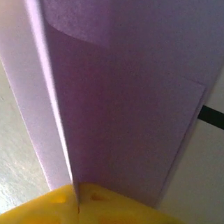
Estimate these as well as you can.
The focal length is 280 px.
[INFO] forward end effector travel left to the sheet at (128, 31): 0.4 in
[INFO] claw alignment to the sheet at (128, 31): right 0.6 in and up 2.1 in
